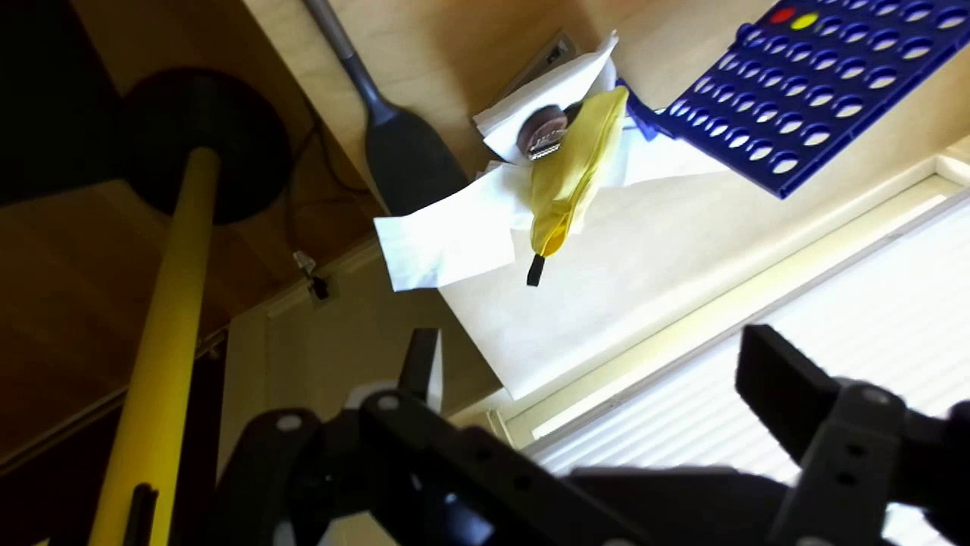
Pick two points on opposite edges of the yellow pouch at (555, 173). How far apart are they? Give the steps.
Actual span: about 8.0 cm
Edge pixels: (535, 161), (594, 196)
Span in the image = sqrt((594 - 535)^2 + (196 - 161)^2) = 69 px
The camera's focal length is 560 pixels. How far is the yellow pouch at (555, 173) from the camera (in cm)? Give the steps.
Distance = focal length * actual span / span in the image = 560 * 8.0 / 69 = 64.9 cm
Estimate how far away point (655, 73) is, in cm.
66.9
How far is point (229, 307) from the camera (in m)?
1.507
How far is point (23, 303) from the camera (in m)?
1.332
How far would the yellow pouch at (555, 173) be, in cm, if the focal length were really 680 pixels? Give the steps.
Distance = focal length * actual span / span in the image = 680 * 8.0 / 69 = 78.8 cm
